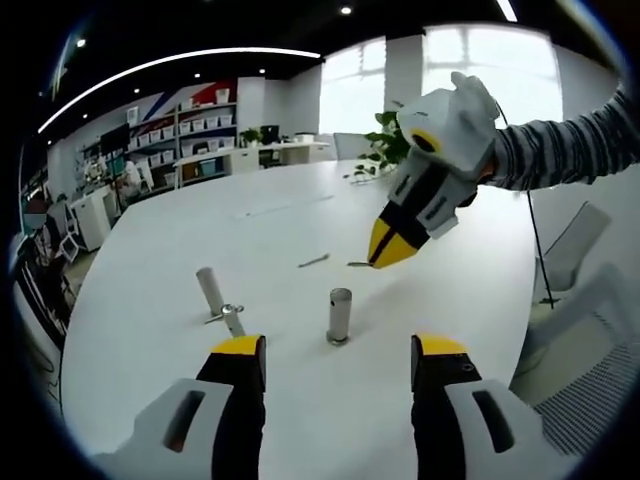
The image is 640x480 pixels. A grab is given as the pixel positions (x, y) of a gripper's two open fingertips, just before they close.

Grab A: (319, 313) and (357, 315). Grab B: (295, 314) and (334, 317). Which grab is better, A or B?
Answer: A

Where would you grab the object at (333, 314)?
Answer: [[325, 326], [353, 308]]

